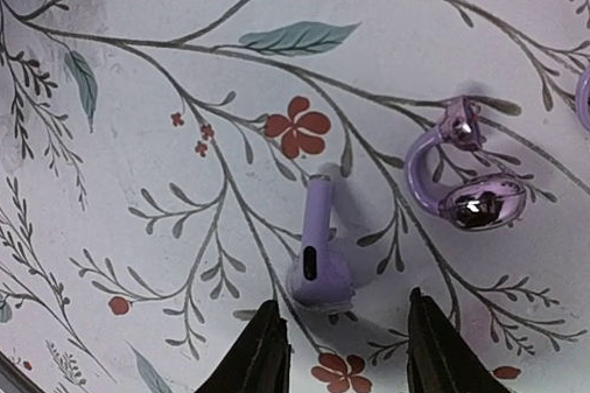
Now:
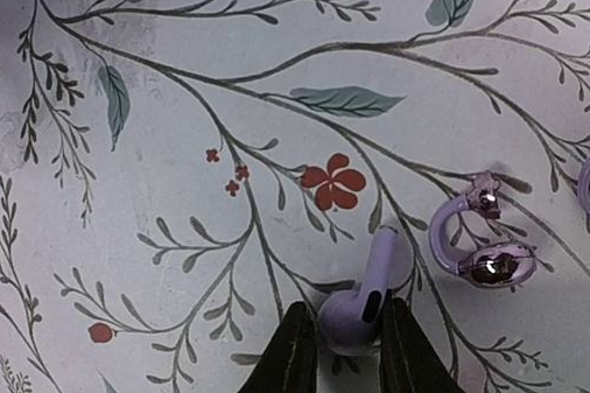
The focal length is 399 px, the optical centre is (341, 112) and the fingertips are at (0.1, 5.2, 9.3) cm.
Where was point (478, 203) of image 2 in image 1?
[453, 135]
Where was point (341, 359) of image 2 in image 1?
[336, 313]
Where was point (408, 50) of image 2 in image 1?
out of view
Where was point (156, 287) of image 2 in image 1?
[155, 255]
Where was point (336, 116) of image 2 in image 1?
[289, 56]
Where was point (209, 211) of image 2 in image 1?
[185, 175]
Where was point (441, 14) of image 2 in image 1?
out of view
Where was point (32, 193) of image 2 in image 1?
[35, 186]
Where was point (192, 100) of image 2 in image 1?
[150, 68]
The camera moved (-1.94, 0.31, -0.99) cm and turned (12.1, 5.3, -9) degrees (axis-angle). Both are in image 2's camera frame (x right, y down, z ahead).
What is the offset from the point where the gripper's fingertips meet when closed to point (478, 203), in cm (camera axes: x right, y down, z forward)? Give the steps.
In image 1: (453, 135)
Lens distortion: small
With the camera's turn undone = (453, 135) rotated by (-12.1, -5.3, 9) degrees = (406, 235)
Parallax in x = 406 - 478 = -72 px
Pixels from centre = 406 - 341 = 65 px
Depth = (focal length * move right - pixels from centre * move ahead) / parallax = (399 * (-1.94) - 65 * (-0.99)) / (-72) = (-774.06 - (-64.35)) / (-72) = -709.71 / (-72) = 9.9 cm
Right of the camera ≈ 3.6 cm
Down from the camera ≈ 2.4 cm
Offset = (right, down, depth) - fingertips = (3.6, 2.4, 9.9) - (0.1, 5.2, 9.3) = (3.5, -2.8, 0.6) cm
Would the fingertips close on that exact spot? no
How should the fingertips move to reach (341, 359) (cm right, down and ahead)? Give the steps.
In image 1: (336, 313)
Lens distortion: large, but it mostly cancels out here
With the camera's turn undone = (336, 313) rotated by (-12.1, -5.3, 9) degrees = (252, 429)
Parallax in x = 252 - 341 = -89 px
Pixels from centre = 252 - 341 = -89 px
Depth = (focal length * move right - pixels from centre * move ahead) / parallax = (399 * (-1.94) - (-89) * (-0.99)) / (-89) = (-774.06 - 88.11) / (-89) = -862.17 / (-89) = 9.7 cm
Right of the camera ≈ 0.0 cm
Down from the camera ≈ 6.9 cm
Offset = (right, down, depth) - fingertips = (0.0, 6.9, 9.7) - (0.1, 5.2, 9.3) = (-0.1, 1.7, 0.4) cm
Would the fingertips close on that exact spot? maybe
